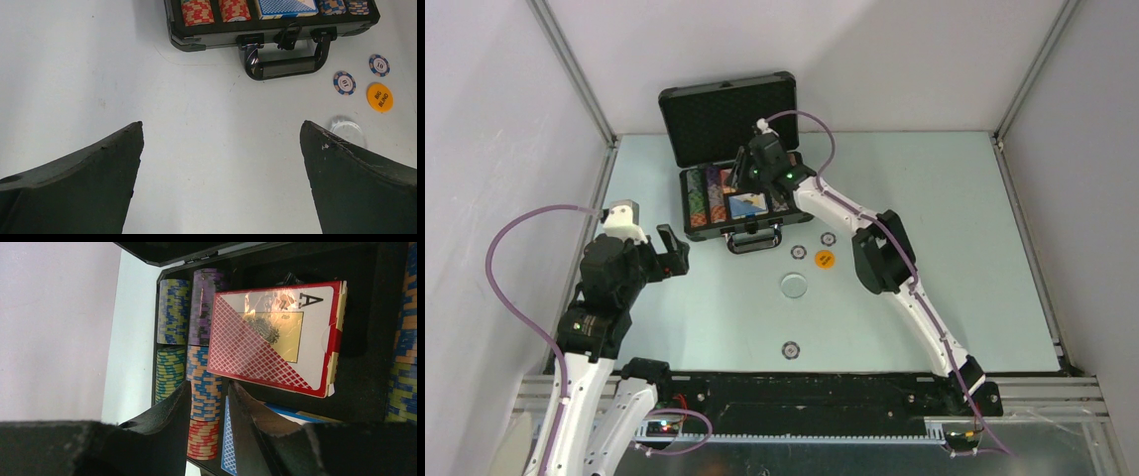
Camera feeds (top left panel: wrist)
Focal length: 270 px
Width of the orange button at (380, 97) please. In mm, please.
53 millimetres
